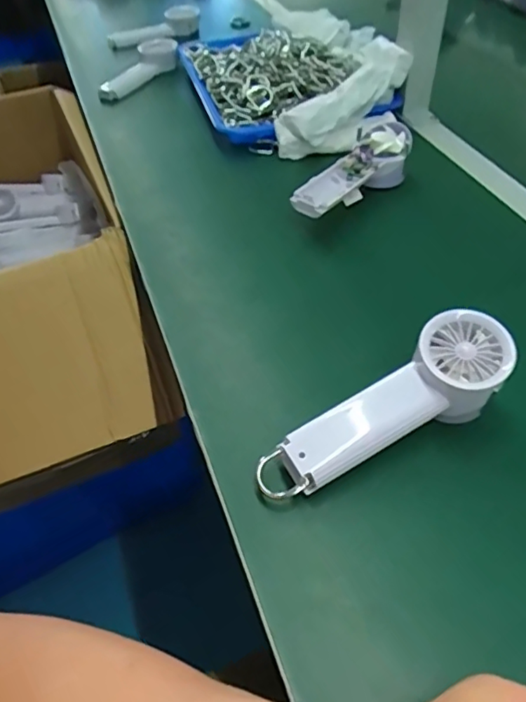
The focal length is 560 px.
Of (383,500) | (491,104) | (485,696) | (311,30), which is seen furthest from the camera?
(491,104)

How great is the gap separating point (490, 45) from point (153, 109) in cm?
85.1

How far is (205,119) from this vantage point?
30.11 inches

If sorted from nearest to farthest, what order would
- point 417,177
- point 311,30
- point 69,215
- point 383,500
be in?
point 383,500 < point 417,177 < point 311,30 < point 69,215

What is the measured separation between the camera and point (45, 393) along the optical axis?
27.00 inches

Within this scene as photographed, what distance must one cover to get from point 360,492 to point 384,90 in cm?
53.3

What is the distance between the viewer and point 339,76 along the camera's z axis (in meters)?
0.760

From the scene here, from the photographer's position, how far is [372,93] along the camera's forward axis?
69.5 centimetres

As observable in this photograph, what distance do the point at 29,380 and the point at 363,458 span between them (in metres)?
0.452

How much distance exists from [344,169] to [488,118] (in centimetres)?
67.3

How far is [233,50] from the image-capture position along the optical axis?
0.815 metres

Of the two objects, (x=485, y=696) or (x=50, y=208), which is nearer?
(x=485, y=696)

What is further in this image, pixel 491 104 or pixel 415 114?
pixel 491 104

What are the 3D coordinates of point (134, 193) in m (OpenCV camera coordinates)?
(-0.153, -0.187, 0.666)

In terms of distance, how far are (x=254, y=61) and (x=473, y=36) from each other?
0.776 metres

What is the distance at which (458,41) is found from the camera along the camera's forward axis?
4.369 ft

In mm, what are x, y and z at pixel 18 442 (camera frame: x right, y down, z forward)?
(-309, 116, 710)

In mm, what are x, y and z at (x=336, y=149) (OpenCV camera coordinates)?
(91, -249, 696)

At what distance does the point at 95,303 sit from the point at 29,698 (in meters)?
0.443

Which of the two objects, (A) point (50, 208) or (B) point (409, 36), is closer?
(B) point (409, 36)

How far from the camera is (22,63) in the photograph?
5.537 feet

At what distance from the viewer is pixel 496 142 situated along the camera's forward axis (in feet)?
3.586

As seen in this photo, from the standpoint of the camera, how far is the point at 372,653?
0.327 m
